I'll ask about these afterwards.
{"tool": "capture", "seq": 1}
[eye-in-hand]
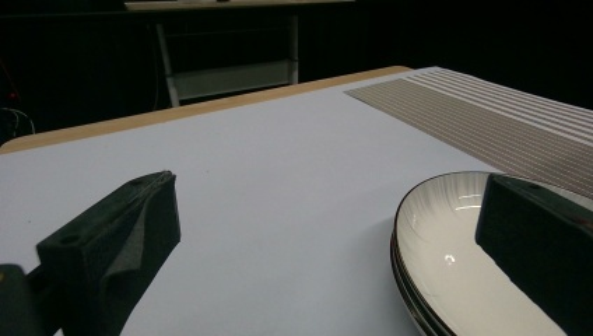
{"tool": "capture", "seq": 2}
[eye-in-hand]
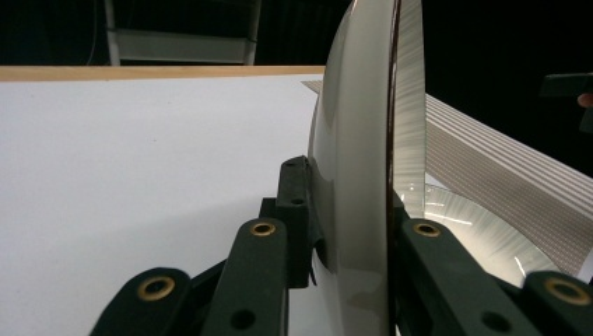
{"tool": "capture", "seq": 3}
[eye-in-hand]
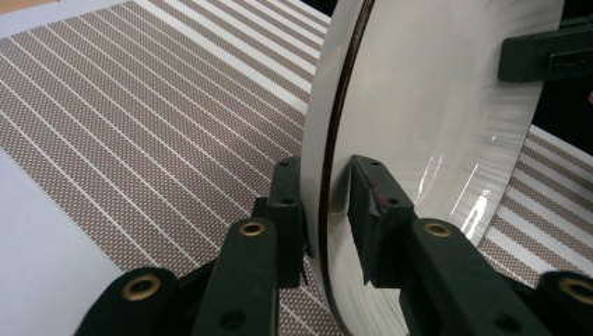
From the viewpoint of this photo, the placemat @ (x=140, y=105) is 21 centimetres away.
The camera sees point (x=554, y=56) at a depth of 15 centimetres.
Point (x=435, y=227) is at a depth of 7 centimetres.
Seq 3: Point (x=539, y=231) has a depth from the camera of 20 centimetres.
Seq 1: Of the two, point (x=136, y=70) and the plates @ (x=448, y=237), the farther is point (x=136, y=70).
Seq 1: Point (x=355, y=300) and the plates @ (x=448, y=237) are 9 centimetres apart.
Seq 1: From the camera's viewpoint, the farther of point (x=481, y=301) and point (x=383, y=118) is point (x=383, y=118).
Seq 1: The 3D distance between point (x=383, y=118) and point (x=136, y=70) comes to 152 centimetres.
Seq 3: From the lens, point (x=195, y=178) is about 18 centimetres away.
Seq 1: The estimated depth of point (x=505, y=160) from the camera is 36 centimetres.
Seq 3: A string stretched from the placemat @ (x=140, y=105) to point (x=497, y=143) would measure 24 centimetres.
